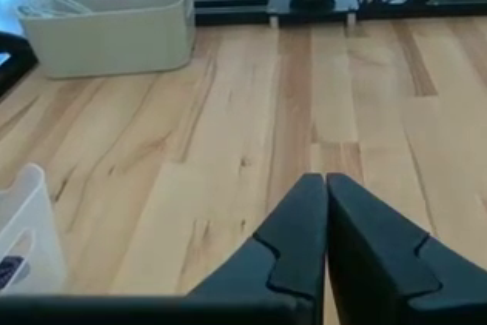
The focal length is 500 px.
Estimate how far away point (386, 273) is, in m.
0.064
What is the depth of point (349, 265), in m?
0.082
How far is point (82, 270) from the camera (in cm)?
35.3
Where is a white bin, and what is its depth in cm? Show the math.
Location: (97, 36)
Edges: (25, 33), (192, 21)
Span in pixels = √((192 - 25)² + (33 - 21)²) = 167 px
Real span ≈ 19.3 cm
Depth = focal length · real span / span in pixels = 500 · 19.3 / 167 = 57.8 cm
